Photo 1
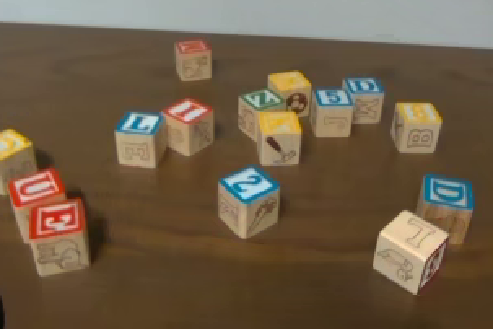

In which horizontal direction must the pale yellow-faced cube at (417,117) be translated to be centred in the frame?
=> Left
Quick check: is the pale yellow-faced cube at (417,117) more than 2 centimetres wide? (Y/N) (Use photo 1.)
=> Y
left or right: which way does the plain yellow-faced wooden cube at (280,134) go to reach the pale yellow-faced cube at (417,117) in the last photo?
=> Right
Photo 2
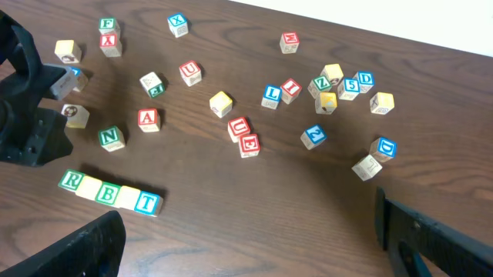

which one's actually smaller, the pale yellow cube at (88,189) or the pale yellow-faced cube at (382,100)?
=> The pale yellow cube
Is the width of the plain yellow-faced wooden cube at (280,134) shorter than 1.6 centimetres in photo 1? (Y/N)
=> N
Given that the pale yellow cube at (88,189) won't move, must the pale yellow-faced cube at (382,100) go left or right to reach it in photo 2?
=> Left
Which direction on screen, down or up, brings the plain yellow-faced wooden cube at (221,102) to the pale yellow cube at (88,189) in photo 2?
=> Down
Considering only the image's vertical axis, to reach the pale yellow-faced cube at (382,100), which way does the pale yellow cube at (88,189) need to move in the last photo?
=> Up
